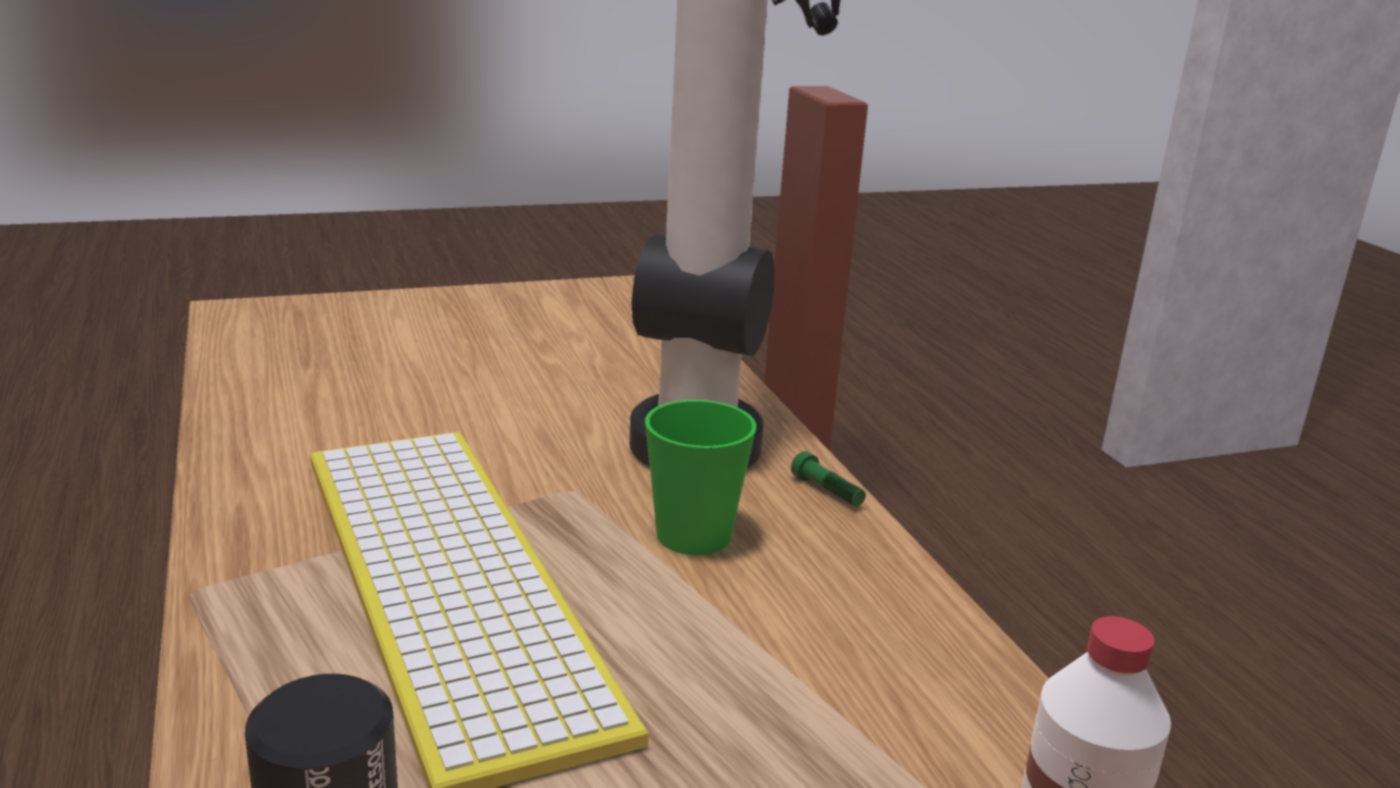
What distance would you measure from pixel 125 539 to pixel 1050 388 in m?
2.546

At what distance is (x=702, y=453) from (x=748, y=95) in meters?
0.287

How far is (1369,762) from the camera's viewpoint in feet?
7.039

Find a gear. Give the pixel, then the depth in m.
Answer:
(823, 19), 1.260 m

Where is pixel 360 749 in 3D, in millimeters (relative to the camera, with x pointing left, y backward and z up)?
(152, -541, -160)

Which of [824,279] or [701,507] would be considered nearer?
[701,507]

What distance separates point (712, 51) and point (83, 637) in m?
1.924

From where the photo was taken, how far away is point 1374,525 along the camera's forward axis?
2.959 metres

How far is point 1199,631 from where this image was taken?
2.494m

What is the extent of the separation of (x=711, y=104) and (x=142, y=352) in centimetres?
304.6

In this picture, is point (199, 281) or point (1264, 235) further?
point (199, 281)

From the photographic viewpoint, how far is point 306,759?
53.1cm

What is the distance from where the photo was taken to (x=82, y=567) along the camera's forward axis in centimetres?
248.1

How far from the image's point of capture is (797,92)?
2.100 meters

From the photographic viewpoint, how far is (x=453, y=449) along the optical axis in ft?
3.399

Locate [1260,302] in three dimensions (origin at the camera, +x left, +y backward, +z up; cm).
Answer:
(-143.9, -309.1, 23.5)

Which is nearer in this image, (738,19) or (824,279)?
(738,19)

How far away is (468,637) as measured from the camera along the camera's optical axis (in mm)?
792

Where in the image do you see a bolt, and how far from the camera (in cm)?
(826,478), 102.7 cm
